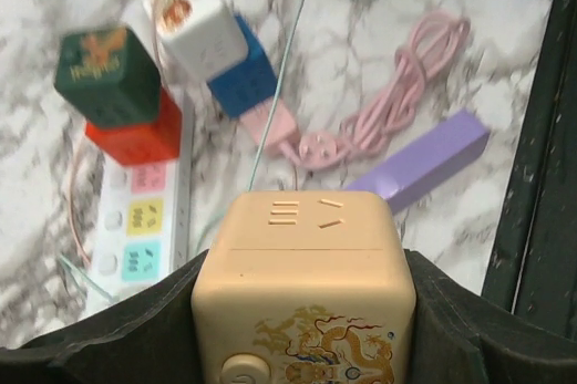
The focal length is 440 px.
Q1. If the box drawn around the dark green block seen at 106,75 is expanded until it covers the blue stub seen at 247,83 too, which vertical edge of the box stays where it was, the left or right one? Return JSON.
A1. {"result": "left"}

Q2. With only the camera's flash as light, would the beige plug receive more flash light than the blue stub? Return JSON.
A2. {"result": "yes"}

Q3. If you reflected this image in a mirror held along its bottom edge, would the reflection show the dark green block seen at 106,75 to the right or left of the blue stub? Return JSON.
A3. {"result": "left"}

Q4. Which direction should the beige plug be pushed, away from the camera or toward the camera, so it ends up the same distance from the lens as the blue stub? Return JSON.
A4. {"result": "away from the camera"}

